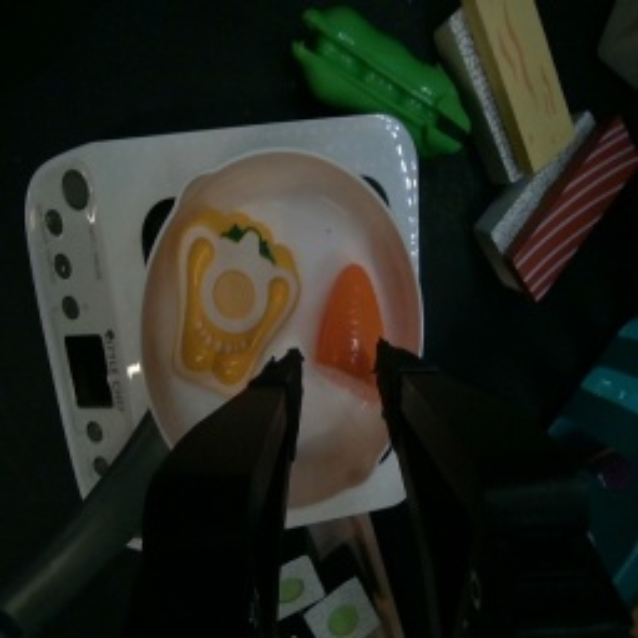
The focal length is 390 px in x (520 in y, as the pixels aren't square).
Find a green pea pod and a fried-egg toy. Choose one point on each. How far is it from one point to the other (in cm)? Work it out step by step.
Green pea pod: pixel (392, 78), depth ≈ 17.6 cm
Fried-egg toy: pixel (223, 297), depth ≈ 16.6 cm
Offset across the image ≈ 10.5 cm
Depth offset = 17.6 - 16.6 = 1.0 cm
Total distance = sqrt(offset across the image^2 + depth offset^2) = sqrt(10.5^2 + 1.0^2) = 10.5 cm
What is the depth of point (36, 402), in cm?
20.0
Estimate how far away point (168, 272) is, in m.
0.162
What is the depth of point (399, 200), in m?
0.183
